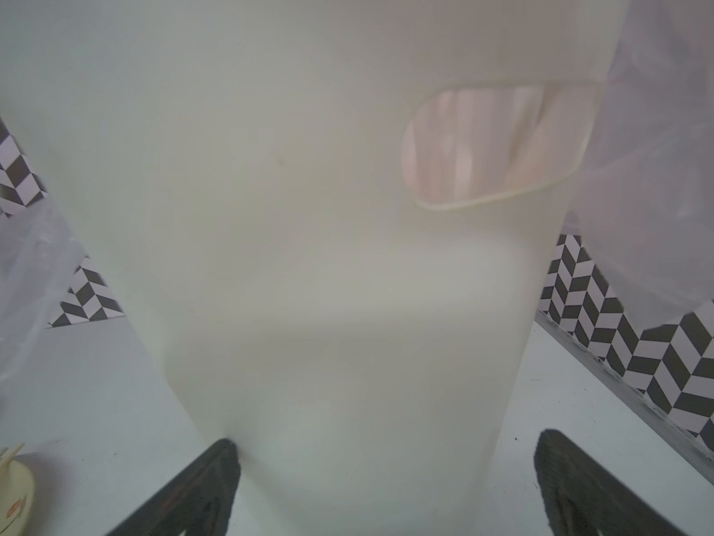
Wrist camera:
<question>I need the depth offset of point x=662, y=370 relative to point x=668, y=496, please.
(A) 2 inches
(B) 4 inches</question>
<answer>B</answer>
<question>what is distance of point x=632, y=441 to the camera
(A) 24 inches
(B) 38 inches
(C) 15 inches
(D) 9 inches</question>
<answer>D</answer>
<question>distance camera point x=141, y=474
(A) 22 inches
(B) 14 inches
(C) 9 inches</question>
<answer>C</answer>
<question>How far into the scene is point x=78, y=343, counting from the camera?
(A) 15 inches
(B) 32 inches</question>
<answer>A</answer>
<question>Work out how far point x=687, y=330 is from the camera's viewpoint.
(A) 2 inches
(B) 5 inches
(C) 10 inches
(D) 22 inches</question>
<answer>C</answer>
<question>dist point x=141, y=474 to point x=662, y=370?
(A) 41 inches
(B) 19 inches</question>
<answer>B</answer>
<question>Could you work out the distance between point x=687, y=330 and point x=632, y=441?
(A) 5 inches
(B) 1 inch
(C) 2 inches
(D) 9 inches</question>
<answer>A</answer>
